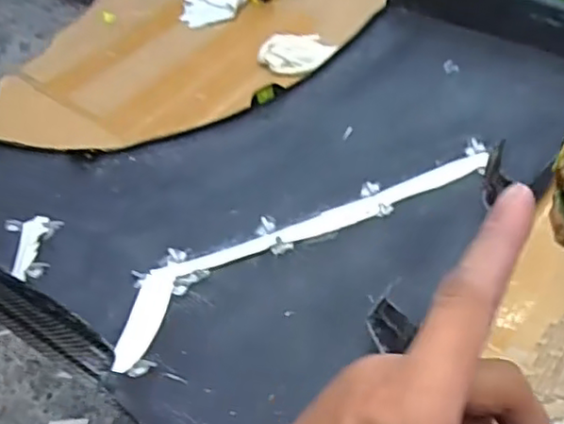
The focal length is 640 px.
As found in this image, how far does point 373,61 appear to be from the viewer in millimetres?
848

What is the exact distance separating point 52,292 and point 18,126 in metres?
0.350

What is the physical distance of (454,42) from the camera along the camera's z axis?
0.838m

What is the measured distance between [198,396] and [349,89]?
1.501ft

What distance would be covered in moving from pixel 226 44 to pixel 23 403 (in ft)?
2.617

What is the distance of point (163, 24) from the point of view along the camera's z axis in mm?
1008

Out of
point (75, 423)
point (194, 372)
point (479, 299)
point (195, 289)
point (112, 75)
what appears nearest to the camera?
point (479, 299)

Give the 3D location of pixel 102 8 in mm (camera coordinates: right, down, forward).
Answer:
(-275, -310, 1035)

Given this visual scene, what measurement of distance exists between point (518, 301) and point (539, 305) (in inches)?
0.82

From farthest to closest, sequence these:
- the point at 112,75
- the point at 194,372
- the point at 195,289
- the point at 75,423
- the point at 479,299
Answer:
the point at 75,423 → the point at 112,75 → the point at 195,289 → the point at 194,372 → the point at 479,299

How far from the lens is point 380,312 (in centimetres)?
56.9

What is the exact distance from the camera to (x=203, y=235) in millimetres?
722

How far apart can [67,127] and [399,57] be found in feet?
1.437

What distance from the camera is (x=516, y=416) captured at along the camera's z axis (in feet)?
0.706

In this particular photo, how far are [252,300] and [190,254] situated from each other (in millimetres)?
108

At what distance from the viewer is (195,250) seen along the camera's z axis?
0.708 m

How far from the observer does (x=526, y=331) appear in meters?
0.596

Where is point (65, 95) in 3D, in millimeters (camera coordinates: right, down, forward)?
(-294, -155, 908)

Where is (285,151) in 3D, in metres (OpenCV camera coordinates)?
(0.005, -0.071, 0.787)

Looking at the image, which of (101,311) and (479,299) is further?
(101,311)

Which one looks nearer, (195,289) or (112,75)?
(195,289)

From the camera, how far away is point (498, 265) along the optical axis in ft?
0.668

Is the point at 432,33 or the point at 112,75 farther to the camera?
the point at 112,75
